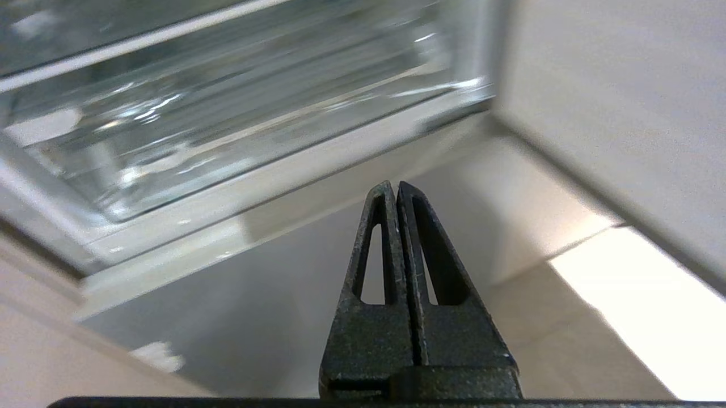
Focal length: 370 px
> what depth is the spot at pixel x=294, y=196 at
about 0.468 meters
